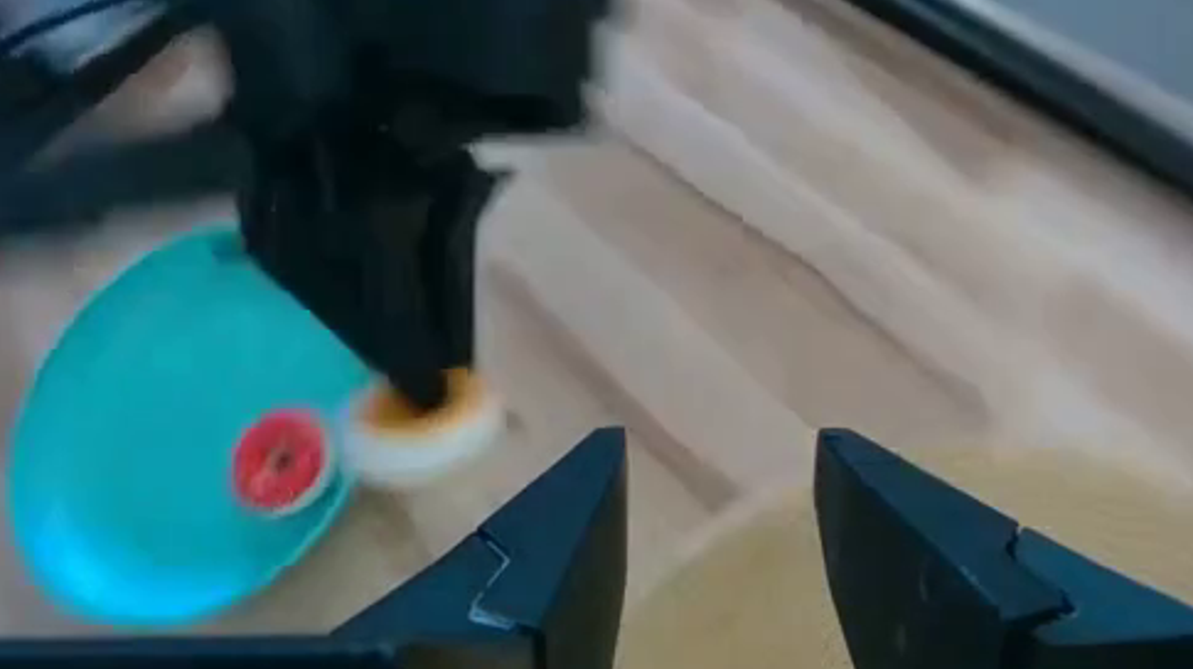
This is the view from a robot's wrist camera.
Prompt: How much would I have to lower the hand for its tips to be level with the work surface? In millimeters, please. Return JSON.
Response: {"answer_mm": 225}

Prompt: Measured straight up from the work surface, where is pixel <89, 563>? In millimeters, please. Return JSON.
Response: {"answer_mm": 16}

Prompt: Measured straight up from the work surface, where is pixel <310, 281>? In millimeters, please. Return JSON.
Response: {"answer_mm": 173}

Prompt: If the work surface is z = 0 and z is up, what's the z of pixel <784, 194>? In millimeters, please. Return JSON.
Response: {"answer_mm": 0}

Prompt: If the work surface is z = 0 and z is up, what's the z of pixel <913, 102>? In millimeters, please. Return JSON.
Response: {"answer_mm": 0}

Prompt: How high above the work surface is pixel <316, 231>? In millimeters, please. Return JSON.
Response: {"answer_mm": 182}

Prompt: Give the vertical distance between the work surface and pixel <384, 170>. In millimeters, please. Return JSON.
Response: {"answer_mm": 180}

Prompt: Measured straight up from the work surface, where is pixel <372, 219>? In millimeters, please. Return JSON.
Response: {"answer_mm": 178}

